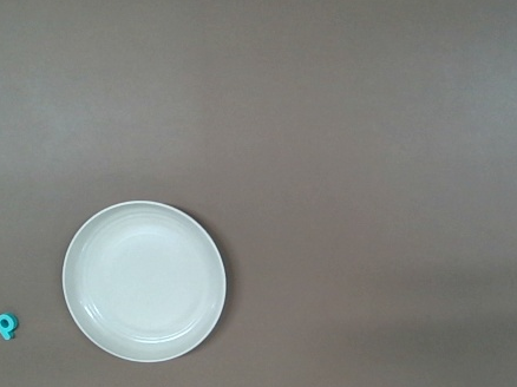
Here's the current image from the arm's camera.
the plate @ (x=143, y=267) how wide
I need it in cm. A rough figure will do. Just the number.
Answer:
20
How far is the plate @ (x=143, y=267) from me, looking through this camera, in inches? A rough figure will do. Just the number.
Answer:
22
